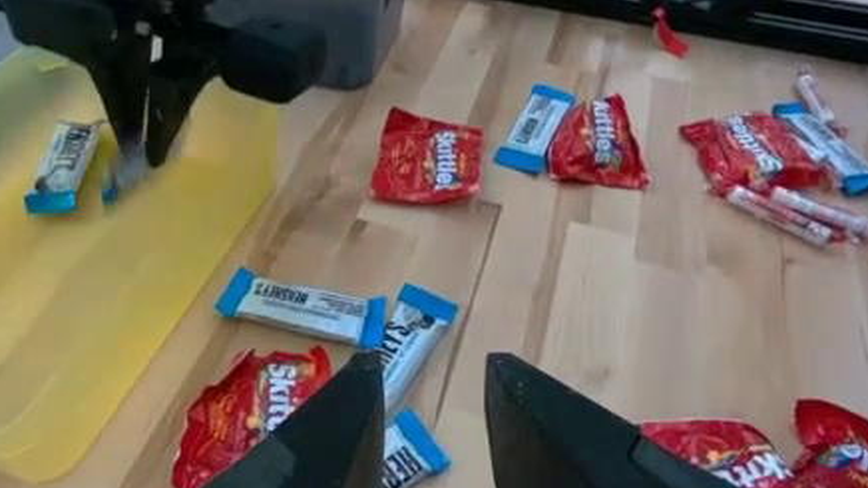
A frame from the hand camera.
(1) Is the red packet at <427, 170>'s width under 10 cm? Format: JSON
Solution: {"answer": true}
